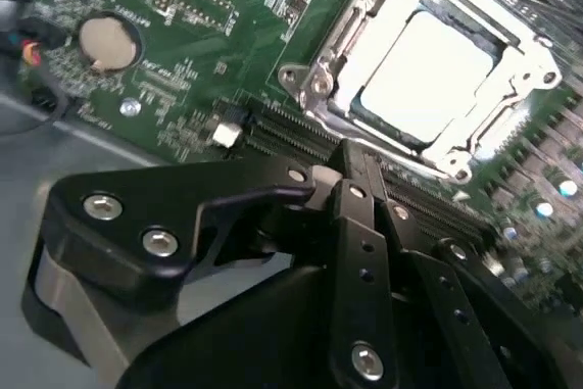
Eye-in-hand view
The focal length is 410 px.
The width of the coin battery at pixel <107, 41> is 0.023 m.
The range from the camera to the cpu at pixel <428, 70> is 0.160 m.
The 3D distance between the cpu at pixel <428, 70> and the coin battery at pixel <107, 41> comes to 0.124 m.
